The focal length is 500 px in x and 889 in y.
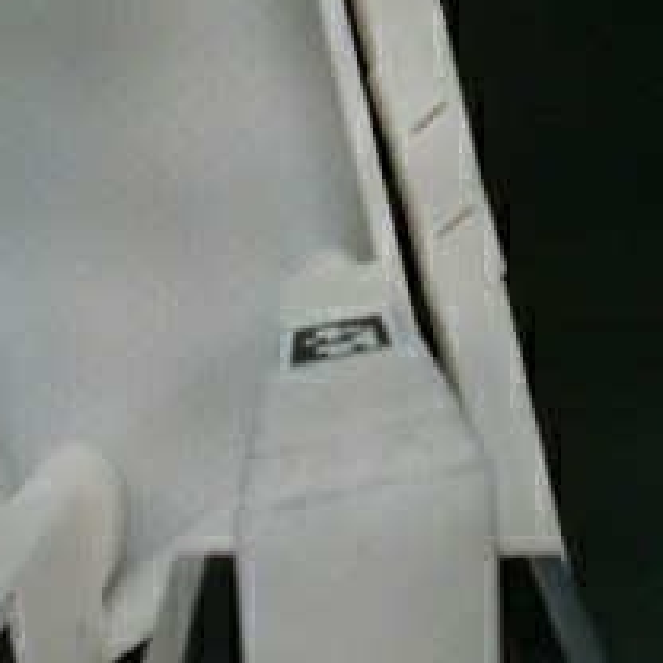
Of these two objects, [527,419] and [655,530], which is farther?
[655,530]

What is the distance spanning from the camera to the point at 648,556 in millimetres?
206

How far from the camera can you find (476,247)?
0.158m

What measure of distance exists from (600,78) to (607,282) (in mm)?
43

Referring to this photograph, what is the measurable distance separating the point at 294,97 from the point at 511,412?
0.309 feet

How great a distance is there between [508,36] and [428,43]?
4.5 centimetres

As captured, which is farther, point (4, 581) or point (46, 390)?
point (46, 390)

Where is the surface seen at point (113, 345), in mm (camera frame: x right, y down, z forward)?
(-78, 3, 181)

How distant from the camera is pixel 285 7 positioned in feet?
0.558

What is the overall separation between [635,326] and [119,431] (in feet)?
0.640

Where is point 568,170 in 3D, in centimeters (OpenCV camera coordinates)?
(8.8, -3.3, 18.5)

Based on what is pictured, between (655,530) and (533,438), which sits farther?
(655,530)

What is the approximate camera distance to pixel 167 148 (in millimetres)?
174

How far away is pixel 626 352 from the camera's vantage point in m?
0.195

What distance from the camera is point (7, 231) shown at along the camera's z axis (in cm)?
17.4

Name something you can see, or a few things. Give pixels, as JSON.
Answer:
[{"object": "tag", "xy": [342, 336]}]

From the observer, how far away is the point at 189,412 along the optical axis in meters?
0.178

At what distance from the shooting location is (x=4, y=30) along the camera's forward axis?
6.58 inches
